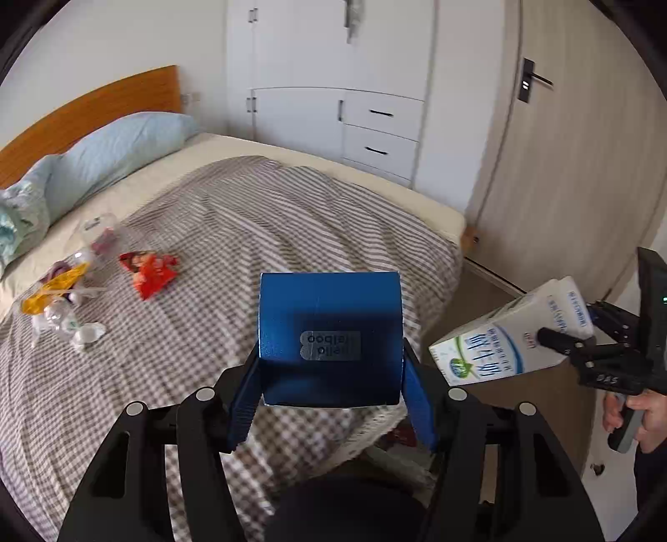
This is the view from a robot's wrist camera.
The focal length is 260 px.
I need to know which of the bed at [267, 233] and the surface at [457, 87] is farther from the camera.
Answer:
the surface at [457, 87]
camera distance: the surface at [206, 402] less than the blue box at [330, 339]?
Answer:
yep
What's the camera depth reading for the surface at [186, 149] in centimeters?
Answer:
104.8 cm
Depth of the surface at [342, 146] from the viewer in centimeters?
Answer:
127.9 cm
